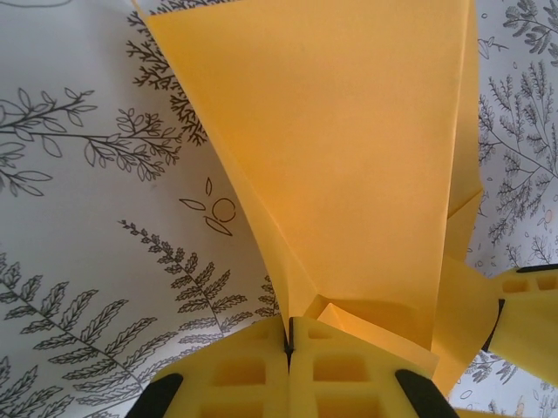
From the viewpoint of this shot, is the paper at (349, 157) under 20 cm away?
yes
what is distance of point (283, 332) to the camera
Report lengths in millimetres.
81 mm
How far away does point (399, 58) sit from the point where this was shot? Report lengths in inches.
4.6 in
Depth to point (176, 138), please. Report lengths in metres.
0.093 m
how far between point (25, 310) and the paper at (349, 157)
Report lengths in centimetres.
10.0 cm
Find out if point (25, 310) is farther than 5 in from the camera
no
